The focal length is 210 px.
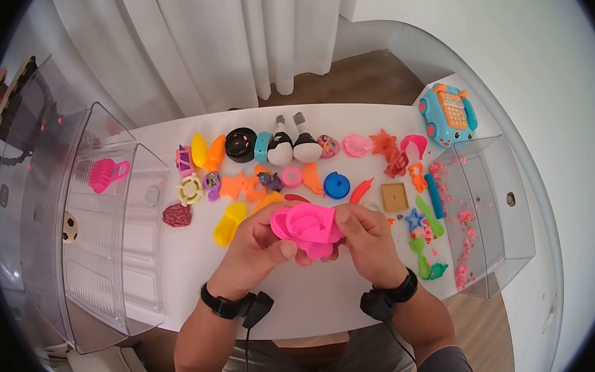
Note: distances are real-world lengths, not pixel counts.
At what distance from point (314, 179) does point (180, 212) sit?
26.9 cm

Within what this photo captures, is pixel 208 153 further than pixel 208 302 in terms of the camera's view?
Yes

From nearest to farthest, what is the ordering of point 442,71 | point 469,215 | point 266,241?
point 266,241 → point 469,215 → point 442,71

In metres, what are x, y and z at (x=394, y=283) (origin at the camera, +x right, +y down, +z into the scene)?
(0.134, 0.138, 0.248)

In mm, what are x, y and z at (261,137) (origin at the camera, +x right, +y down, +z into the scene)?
(-65, -87, 372)

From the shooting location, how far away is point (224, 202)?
1.239 ft

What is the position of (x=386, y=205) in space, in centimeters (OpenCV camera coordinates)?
(17.1, 3.9, 38.3)

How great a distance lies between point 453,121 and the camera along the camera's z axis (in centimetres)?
37.0

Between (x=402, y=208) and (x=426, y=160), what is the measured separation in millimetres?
137

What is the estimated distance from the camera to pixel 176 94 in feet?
2.240

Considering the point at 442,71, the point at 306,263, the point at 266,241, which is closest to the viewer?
the point at 306,263

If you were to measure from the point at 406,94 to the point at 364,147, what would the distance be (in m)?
1.214

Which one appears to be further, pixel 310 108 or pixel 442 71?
pixel 442 71

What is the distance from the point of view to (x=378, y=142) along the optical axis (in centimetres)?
41.7

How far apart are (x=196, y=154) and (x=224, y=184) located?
0.289 feet

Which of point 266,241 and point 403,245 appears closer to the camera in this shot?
point 266,241

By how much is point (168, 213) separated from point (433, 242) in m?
0.544

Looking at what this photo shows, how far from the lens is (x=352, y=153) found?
1.351 feet

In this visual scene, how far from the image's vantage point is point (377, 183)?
390 mm

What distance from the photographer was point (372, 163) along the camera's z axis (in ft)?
1.332

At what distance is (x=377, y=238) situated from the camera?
0.804 ft

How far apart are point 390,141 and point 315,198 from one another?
0.678ft

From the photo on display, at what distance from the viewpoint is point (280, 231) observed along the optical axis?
0.768ft
